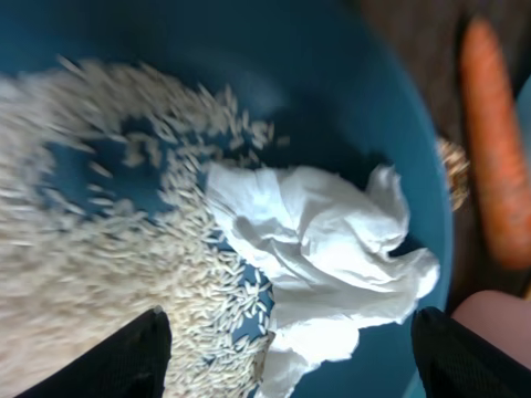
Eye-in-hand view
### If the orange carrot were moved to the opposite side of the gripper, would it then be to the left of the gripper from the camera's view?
Yes

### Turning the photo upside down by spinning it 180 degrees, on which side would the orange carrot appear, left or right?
Left

